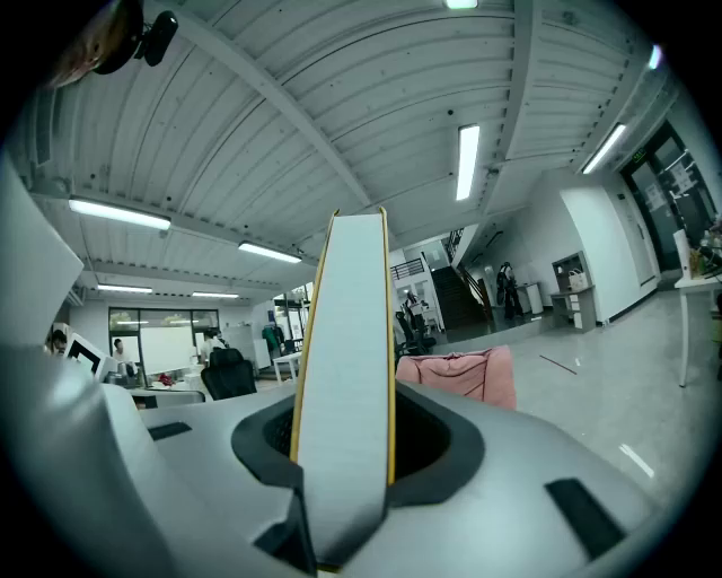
dist the surface at column 263, row 210 to the surface at column 278, row 376, in m? -> Roughly 3.07 metres.
Along the viewing direction, how far away is the surface at column 310, row 266, in m? -> Roughly 4.01 metres.
Distance of the surface at column 472, row 393 from the lens, in m? -> Roughly 0.67 metres.
In terms of distance from the camera, by what margin does the surface at column 419, row 292 exceed the surface at column 263, row 210, in m? -> Roughly 3.27 metres.
Depth estimate for the surface at column 274, row 233, please. Use m. -> Roughly 2.52 metres.
what is distance of the surface at column 278, row 376 to the camera
Use m. -> Roughly 3.12 metres.
what's the real distance the surface at column 310, row 266 to the surface at column 472, row 342
Use m. -> Roughly 3.96 metres.
How far into the scene is the surface at column 472, row 342, counting from the camera, in m? -> Roughly 3.00 metres.
